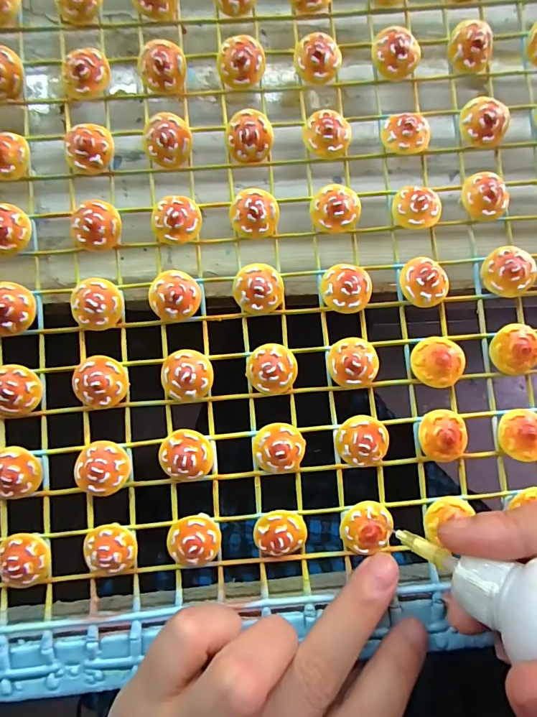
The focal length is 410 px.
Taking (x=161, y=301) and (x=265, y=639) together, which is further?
(x=161, y=301)

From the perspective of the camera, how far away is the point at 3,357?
16.3 cm

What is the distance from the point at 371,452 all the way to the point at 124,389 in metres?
0.098

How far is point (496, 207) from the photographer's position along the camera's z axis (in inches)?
6.60

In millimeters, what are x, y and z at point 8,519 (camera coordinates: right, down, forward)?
(-100, 62, 158)

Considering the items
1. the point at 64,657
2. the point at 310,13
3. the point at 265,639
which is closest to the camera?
the point at 265,639

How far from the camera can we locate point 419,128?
0.548 feet

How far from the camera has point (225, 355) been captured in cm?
16.6

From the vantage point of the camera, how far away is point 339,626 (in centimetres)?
13.7

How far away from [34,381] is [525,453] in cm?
19.2

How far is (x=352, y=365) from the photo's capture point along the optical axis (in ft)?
0.520

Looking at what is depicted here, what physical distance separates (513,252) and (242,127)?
0.394 ft

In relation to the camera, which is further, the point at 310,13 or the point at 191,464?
the point at 310,13

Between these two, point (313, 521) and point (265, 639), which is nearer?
point (265, 639)

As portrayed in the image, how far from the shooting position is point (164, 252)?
192mm

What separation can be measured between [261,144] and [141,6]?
0.251 feet

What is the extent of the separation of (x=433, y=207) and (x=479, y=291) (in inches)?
1.56

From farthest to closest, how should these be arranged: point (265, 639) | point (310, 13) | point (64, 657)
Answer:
1. point (310, 13)
2. point (64, 657)
3. point (265, 639)

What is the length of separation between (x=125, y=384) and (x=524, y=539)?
0.141 meters

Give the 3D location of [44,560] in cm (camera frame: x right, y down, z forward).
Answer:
(-8.2, 7.4, 15.1)

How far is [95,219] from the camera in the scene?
0.158 metres

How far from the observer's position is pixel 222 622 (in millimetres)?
139

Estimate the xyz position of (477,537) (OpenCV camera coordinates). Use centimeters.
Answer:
(6.0, 5.1, 11.7)
